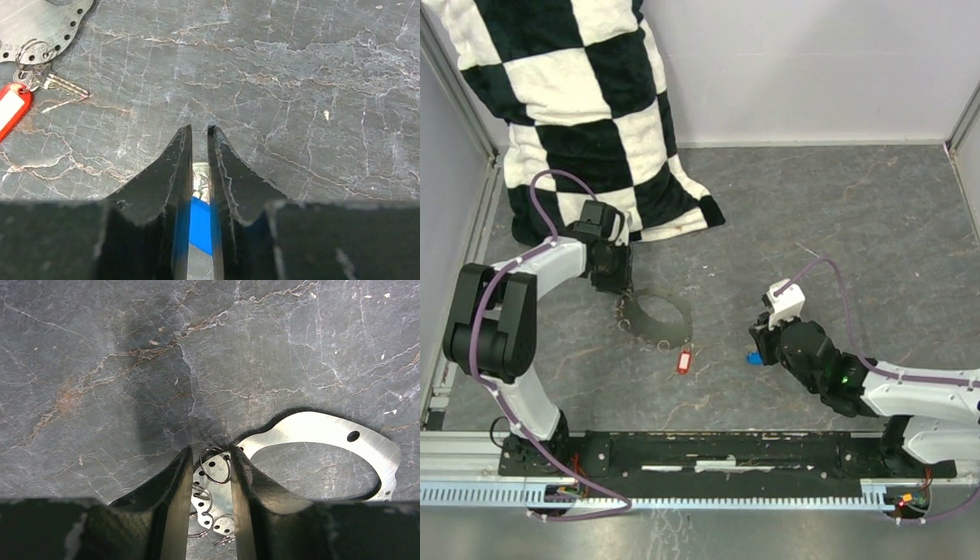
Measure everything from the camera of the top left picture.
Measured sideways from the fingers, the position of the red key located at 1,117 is 0.125 m to the left.
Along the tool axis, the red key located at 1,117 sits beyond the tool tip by 0.054 m.
